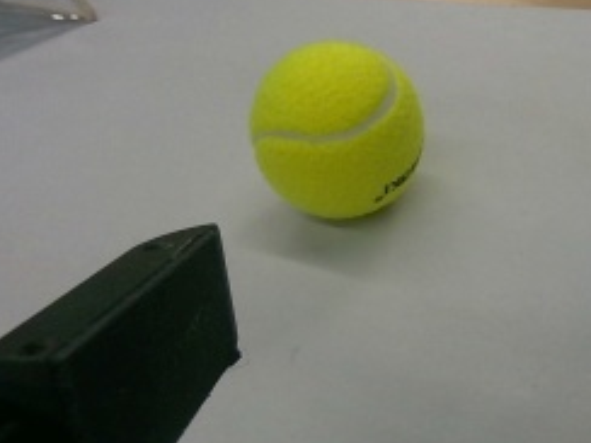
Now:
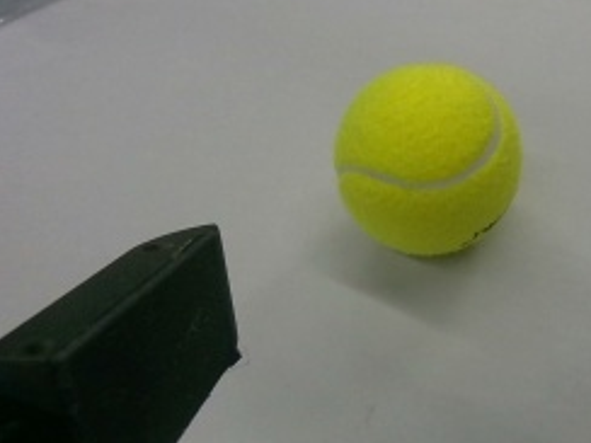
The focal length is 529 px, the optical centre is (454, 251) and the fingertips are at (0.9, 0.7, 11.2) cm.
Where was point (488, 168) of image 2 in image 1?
[386, 119]
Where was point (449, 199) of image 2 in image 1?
[352, 149]
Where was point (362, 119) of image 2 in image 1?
[268, 88]
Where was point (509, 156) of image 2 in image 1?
[407, 110]
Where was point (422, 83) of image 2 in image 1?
[321, 52]
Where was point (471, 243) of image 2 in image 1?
[384, 200]
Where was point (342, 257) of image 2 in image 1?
[271, 232]
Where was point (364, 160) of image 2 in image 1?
[273, 123]
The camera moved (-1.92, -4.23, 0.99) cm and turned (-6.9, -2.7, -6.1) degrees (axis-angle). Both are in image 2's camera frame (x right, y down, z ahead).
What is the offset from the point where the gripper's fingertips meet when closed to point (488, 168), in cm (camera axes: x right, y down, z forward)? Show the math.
In image 1: (386, 119)
Lens distortion: small
Without the rotation = (386, 119) rotated by (6.9, 2.7, 6.1) degrees = (427, 44)
Shift in y = 44 - 168 = -124 px
Pixels from centre = 44 - 251 = -207 px
Depth = (focal length × move down - pixels from centre × move ahead) / shift = (529 × (-4.23) - (-207) × 0.99) / (-124) = (-2237.67 - (-204.93)) / (-124) = -2032.74 / (-124) = 16.4 cm
Right of the camera = (x - centre x) × depth / focal length = (488 - 454) × 16.4 / 529 = 1.1 cm
Down from the camera = (y - centre y) × depth / focal length = (168 - 251) × 16.4 / 529 = -2.6 cm
From the fingertips = (right, down, depth) - fingertips = (1.1, -2.6, 16.4) - (0.9, 0.7, 11.2) = (0.2, -3.3, 5.2) cm
Between the fingers? no
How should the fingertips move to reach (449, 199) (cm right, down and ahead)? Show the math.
In image 1: (352, 149)
Lens distortion: small
Without the rotation = (352, 149) rotated by (6.9, 2.7, 6.1) degrees = (390, 73)
Shift in y = 73 - 199 = -126 px
Pixels from centre = 73 - 251 = -178 px
Depth = (focal length × move down - pixels from centre × move ahead) / shift = (529 × (-4.23) - (-178) × 0.99) / (-126) = (-2237.67 - (-176.22)) / (-126) = -2061.45 / (-126) = 16.4 cm
Right of the camera = (x - centre x) × depth / focal length = (449 - 454) × 16.4 / 529 = -0.2 cm
Down from the camera = (y - centre y) × depth / focal length = (199 - 251) × 16.4 / 529 = -1.6 cm
From the fingertips = (right, down, depth) - fingertips = (-0.2, -1.6, 16.4) - (0.9, 0.7, 11.2) = (-1.1, -2.3, 5.2) cm
Between the fingers? no
